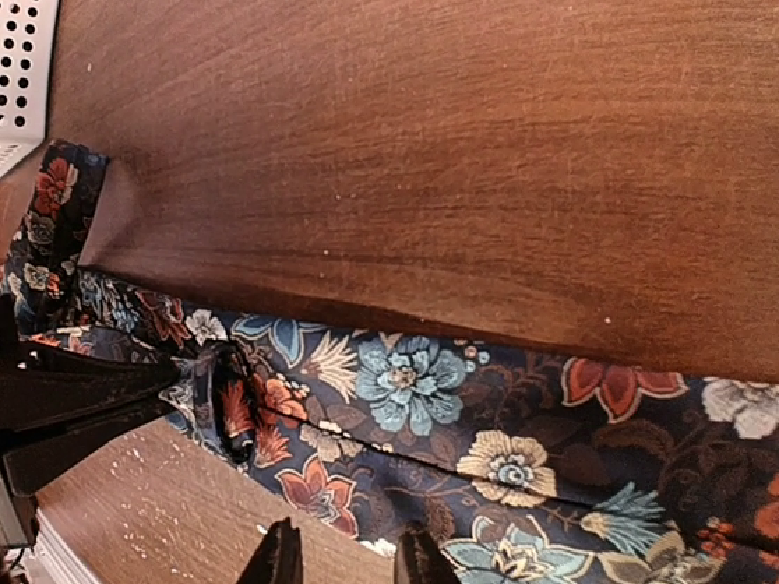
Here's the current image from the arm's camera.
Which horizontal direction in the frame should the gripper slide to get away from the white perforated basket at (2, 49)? Right.
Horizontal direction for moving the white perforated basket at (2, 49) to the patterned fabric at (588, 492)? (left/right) Right.
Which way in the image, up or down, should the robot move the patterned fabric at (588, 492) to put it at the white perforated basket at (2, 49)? Up.
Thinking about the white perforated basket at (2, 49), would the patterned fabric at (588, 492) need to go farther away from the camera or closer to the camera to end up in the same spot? Farther.
